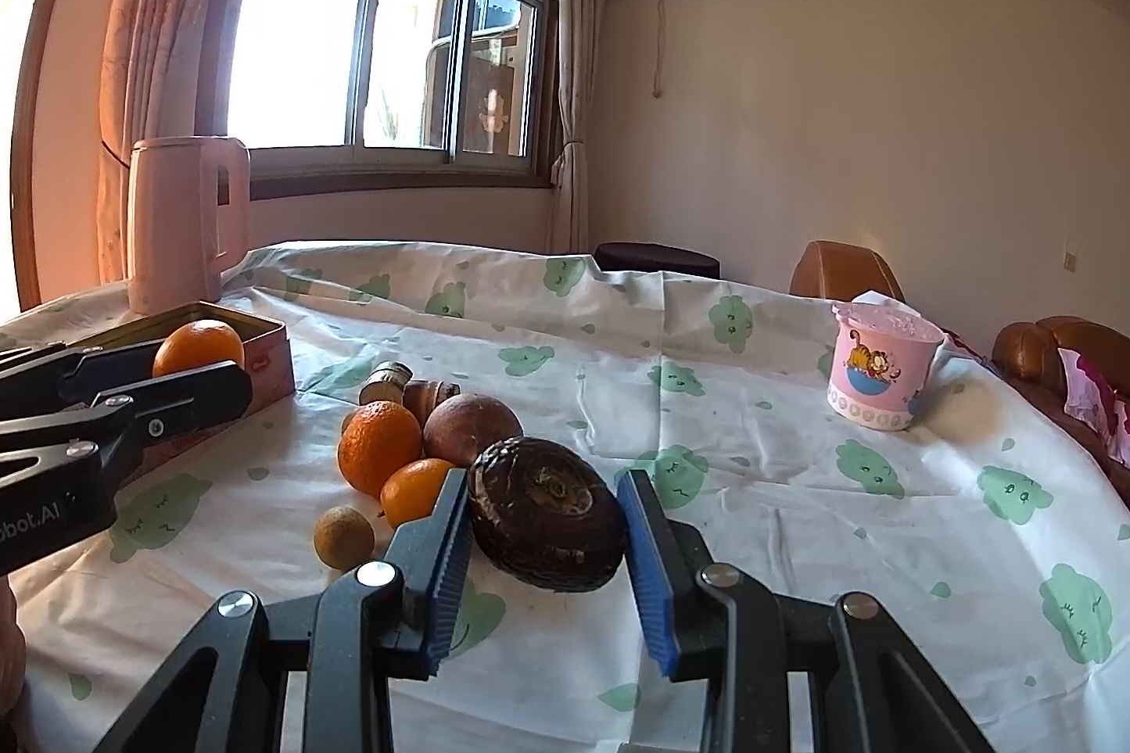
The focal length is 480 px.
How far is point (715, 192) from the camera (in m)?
2.299
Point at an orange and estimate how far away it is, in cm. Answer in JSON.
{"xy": [379, 439], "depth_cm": 20.7}
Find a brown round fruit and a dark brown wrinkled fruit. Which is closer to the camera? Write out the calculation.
Brown round fruit: pixel (466, 425), depth ≈ 21.5 cm
Dark brown wrinkled fruit: pixel (548, 521), depth ≈ 9.7 cm
Depths: 9.7 < 21.5
Closer to the camera: dark brown wrinkled fruit
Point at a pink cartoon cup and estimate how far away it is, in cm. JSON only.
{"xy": [883, 354], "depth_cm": 29.8}
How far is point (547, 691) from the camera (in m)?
0.129
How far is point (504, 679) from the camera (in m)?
0.133
